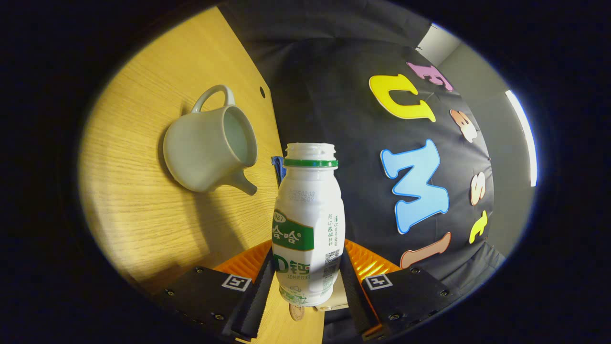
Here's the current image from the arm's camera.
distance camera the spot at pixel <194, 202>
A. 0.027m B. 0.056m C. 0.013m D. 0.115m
D. 0.115m
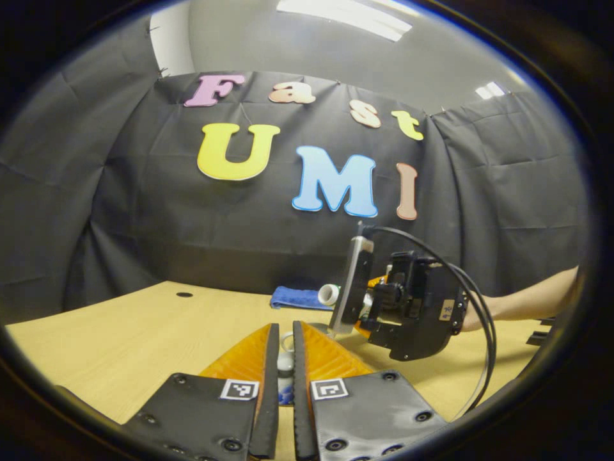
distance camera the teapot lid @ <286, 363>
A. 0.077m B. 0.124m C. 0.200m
A. 0.077m
